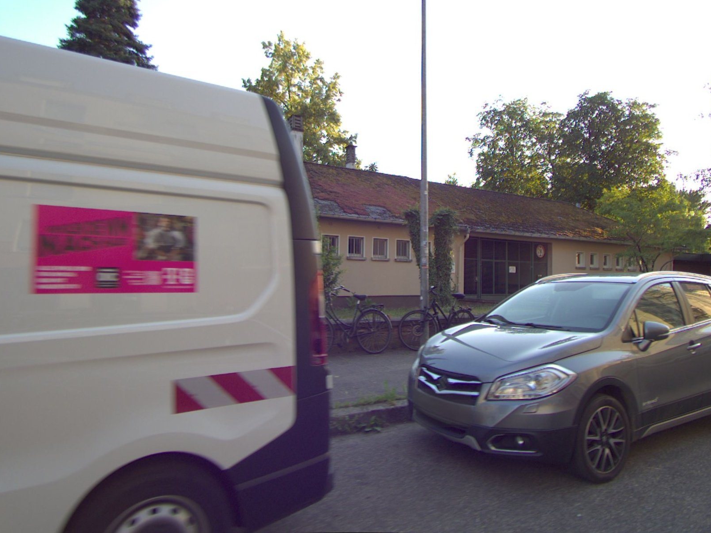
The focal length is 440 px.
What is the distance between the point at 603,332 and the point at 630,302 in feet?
1.56

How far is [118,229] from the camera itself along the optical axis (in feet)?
6.01

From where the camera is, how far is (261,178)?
2.21 m

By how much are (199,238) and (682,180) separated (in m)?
31.2

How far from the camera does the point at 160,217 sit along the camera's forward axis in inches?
77.0

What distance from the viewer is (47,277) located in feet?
5.60

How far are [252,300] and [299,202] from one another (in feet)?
1.70

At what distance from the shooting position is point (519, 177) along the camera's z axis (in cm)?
3897

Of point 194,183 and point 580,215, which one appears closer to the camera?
point 194,183

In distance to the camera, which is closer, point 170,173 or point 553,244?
point 170,173

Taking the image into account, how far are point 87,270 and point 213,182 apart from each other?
0.66m

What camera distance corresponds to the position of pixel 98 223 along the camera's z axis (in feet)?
5.94

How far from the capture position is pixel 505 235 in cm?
2052

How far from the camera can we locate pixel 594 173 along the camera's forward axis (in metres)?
30.8

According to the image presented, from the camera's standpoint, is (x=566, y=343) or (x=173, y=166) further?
(x=566, y=343)

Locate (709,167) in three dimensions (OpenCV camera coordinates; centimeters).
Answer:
(1898, -510, 2347)

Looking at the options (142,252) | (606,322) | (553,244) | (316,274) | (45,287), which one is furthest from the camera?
(553,244)

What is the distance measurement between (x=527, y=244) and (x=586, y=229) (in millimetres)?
3689

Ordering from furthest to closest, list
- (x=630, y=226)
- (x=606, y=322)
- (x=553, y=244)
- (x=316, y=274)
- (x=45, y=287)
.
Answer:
1. (x=553, y=244)
2. (x=630, y=226)
3. (x=606, y=322)
4. (x=316, y=274)
5. (x=45, y=287)

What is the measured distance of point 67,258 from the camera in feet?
5.76

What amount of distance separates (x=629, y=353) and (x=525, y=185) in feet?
109

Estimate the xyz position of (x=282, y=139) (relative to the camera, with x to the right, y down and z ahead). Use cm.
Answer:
(-37, -62, 222)

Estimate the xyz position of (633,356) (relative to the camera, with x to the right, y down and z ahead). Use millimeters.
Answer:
(2280, 712, 3579)
